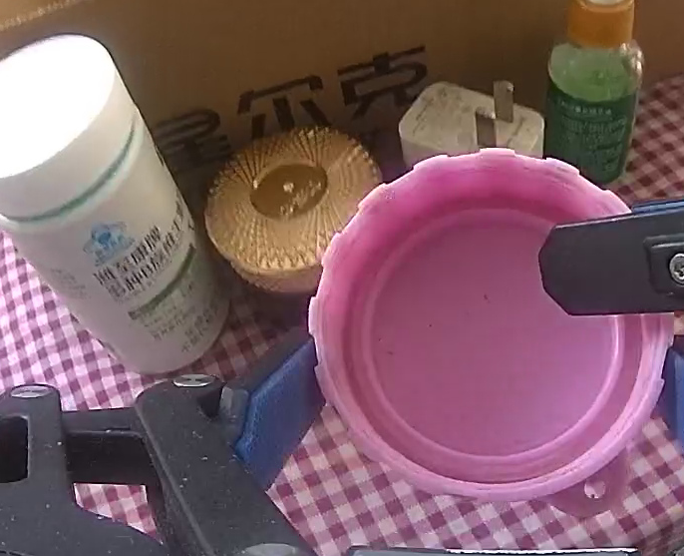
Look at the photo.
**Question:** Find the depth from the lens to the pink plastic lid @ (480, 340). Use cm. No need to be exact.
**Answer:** 14 cm

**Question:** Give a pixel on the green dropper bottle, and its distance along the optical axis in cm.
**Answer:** (595, 81), 21 cm

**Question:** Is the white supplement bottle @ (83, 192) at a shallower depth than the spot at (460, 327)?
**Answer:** no

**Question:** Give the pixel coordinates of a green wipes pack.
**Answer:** I don't see the green wipes pack anywhere in the frame.

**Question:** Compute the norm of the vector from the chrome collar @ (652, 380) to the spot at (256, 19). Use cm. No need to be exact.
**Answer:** I can't tell, because I don't see any chrome collar.

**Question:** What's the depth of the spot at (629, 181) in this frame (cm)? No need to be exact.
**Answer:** 25 cm

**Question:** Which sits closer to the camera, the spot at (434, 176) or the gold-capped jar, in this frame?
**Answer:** the spot at (434, 176)

